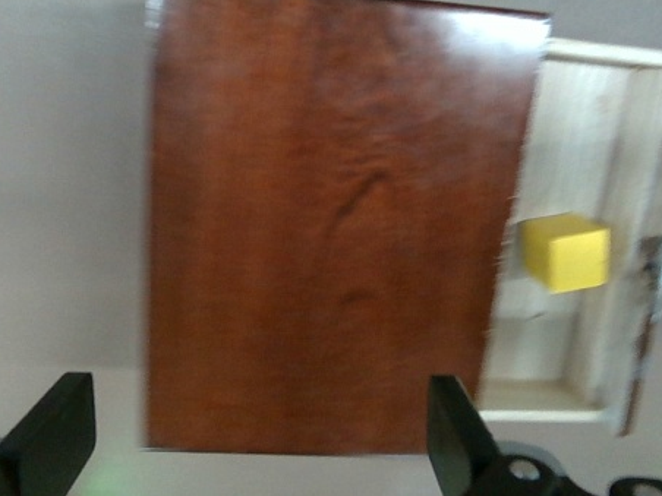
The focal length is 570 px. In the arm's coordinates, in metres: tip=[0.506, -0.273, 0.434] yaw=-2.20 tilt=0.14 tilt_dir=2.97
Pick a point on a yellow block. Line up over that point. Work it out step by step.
Yellow block: pixel (566, 248)
Going straight down, the gripper lands at: (259, 208)
Gap right in the picture: about 0.246 m
Gap up in the picture: about -0.052 m
Picture right, in the arm's axes = (cos(yaw), sin(yaw)) = (cos(-2.20), sin(-2.20)) = (-0.589, -0.808)
Picture up, in the arm's axes = (-sin(yaw), cos(yaw)) = (0.808, -0.589)
Move = gap right * picture right + gap up * picture up = 0.246 * (-0.589, -0.808) + (-0.052) * (0.808, -0.589) = (-0.187, -0.168) m
Goal = tip + move = (0.506, -0.273) + (-0.187, -0.168) = (0.319, -0.441) m
Length of the move = sqrt((-0.187)^2 + (-0.168)^2) = 0.251 m
Already lined up (within 0.02 m)? 0.251 >= 0.02, so no
